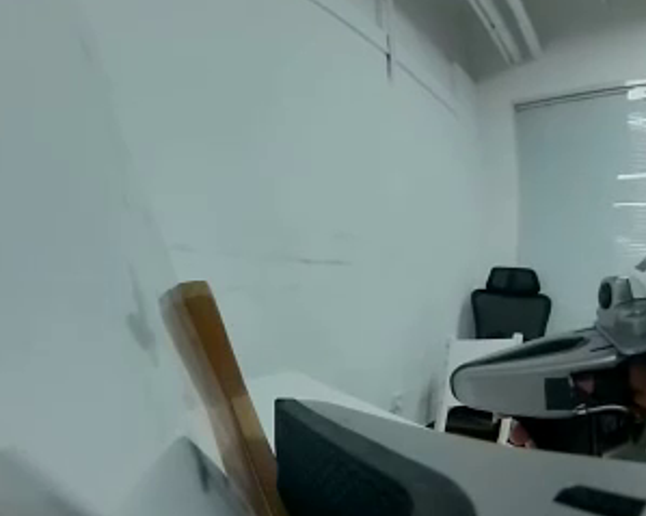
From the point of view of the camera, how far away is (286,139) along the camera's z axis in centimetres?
103.9

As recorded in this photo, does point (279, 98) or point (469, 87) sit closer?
point (279, 98)

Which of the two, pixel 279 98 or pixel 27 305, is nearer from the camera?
pixel 27 305

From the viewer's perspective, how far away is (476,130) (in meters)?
2.488

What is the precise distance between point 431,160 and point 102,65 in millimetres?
1682

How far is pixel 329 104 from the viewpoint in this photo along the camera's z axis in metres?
1.195

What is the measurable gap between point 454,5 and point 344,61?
2116mm

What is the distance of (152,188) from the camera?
714 mm

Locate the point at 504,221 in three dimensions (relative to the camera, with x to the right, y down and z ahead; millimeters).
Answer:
(1361, -261, 2387)

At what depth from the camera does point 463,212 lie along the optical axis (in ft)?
7.268

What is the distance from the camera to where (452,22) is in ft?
7.650

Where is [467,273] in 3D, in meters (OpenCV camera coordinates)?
(1.024, 0.109, 2.310)

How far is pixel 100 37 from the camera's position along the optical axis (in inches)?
22.76

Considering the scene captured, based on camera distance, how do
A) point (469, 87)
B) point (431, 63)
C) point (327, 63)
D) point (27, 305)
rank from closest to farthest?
point (27, 305) → point (327, 63) → point (431, 63) → point (469, 87)

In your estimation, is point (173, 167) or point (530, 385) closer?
point (530, 385)

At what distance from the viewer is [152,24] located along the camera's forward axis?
675mm

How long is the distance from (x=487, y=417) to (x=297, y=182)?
2001mm

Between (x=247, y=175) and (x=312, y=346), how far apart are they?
641mm

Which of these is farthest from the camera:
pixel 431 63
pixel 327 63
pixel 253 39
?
pixel 431 63

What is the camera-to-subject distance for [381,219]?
4.788 feet

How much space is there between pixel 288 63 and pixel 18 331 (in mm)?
1252

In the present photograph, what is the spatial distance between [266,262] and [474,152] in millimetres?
2112

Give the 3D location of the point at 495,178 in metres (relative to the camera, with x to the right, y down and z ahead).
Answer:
(1.340, -0.592, 2.434)
